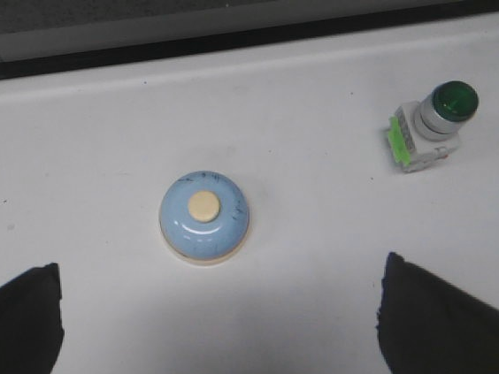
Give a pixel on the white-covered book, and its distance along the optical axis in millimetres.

no white-covered book in view

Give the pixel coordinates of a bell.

x=203, y=216

